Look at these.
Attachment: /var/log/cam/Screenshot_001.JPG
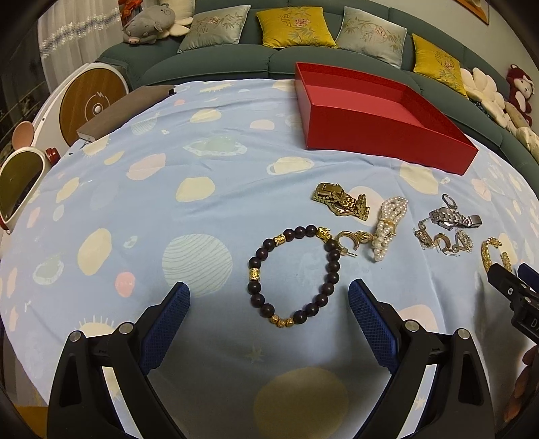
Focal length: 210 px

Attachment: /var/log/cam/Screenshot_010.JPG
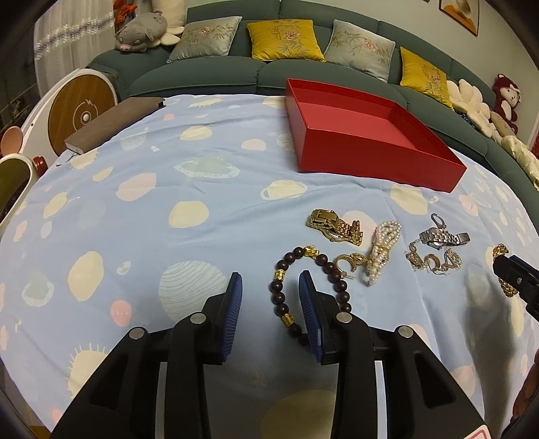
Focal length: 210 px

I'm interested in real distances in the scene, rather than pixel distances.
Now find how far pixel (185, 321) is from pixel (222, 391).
5.5 cm.

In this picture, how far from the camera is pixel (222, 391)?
8.7 cm.

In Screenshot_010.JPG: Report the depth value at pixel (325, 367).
9.9 cm.

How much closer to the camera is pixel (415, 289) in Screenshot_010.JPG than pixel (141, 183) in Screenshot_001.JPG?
4.2 cm.

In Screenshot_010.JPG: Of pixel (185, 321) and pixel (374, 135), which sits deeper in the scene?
Pixel (374, 135).

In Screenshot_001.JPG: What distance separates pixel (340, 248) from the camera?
13.1 cm.

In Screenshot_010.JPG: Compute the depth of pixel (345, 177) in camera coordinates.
20.3 cm.

